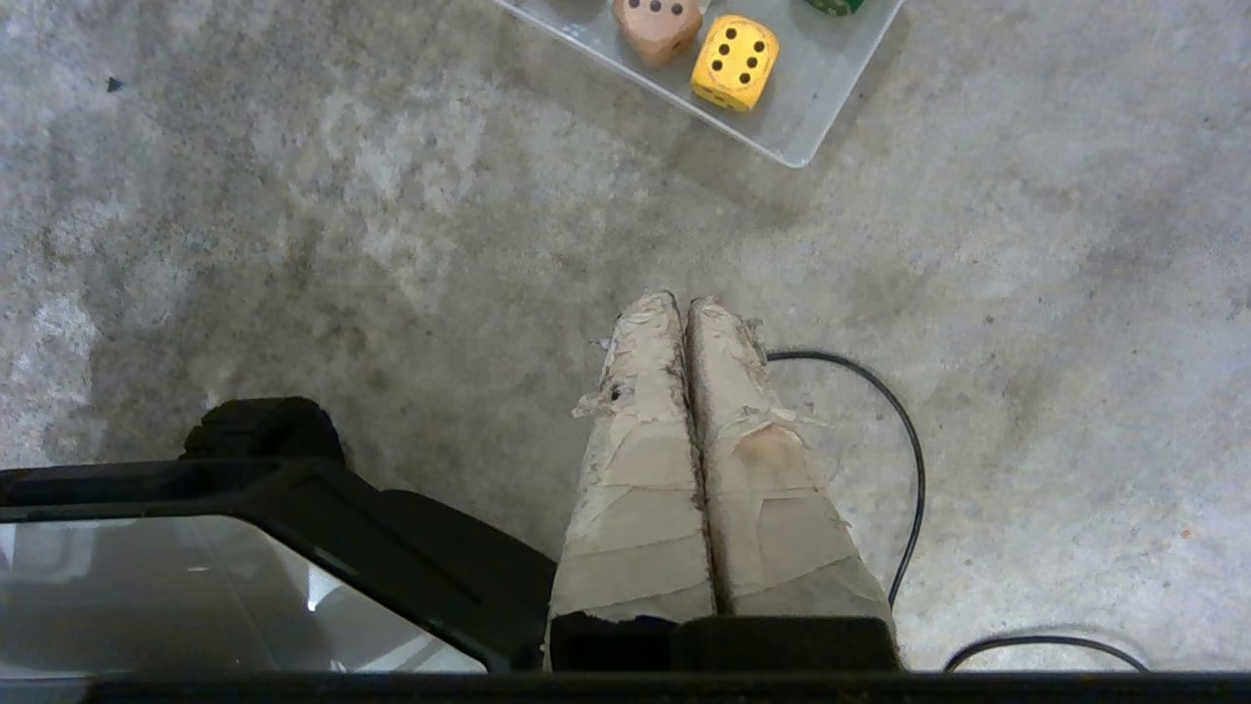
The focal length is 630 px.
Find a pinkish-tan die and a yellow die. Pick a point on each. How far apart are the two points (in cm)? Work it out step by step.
Pinkish-tan die: at (653, 37), depth ≈ 43.2 cm
Yellow die: at (736, 60), depth ≈ 43.1 cm
Offset across the image ≈ 6.0 cm
Depth offset = 43.2 − 43.1 = 0.1 cm
Total distance = √(offset across the image² + depth offset²) = √(6.0² + 0.1²) = 6.0 cm
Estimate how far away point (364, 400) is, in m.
0.560
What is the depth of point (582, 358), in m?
0.540
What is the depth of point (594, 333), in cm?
53.6
